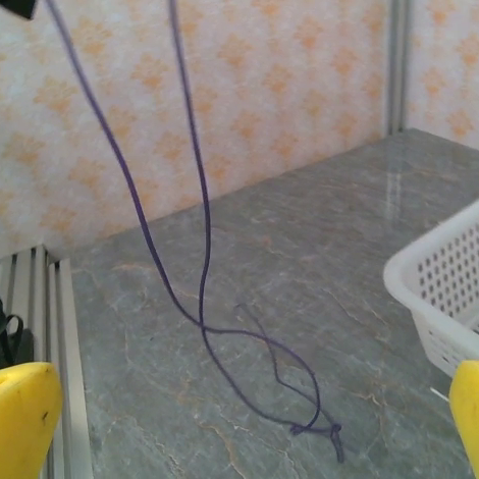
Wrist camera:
- gripper lateral delta to the white basket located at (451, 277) (cm): right: 18
- jaw tips to the white basket forward along the approach axis (cm): 25
